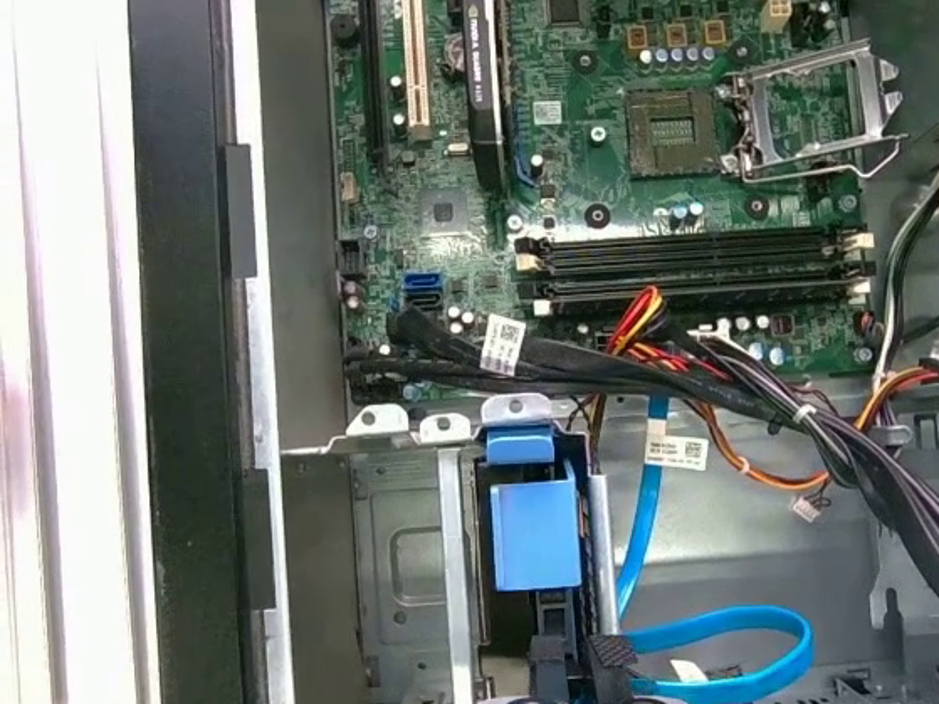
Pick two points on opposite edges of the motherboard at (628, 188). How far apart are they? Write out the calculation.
Actual span ≈ 24.3 cm
Edge pixels: (338, 188), (859, 188)
Apparent span = 859 - 338 = 521 px
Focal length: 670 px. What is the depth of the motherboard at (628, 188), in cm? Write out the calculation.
Depth = focal length × actual span / apparent span = 670 × 24.3 / 521 = 31.2 cm
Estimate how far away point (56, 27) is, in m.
0.326
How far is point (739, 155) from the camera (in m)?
0.310
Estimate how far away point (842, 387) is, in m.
0.313
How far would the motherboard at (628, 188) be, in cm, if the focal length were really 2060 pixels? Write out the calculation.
Depth = focal length × actual span / apparent span = 2060 × 24.3 / 521 = 96.1 cm
